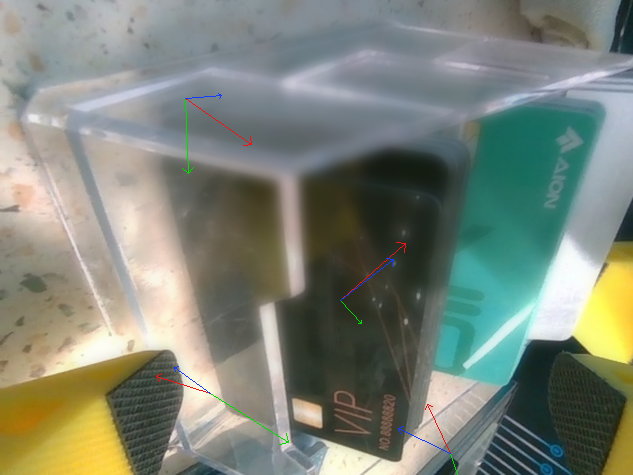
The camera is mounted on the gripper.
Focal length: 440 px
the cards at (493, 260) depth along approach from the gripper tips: 23mm.
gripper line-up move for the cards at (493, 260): 31mm to the right, then 14mm up.
